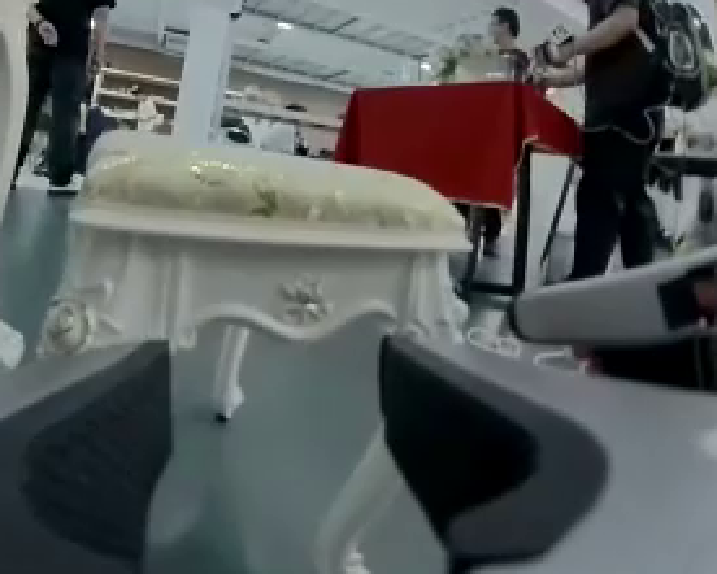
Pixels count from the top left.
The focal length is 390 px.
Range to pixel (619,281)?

0.151 m.

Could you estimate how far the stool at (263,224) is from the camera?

0.187 m.

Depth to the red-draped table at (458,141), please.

1.120 m.

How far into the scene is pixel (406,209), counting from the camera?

0.244 m.

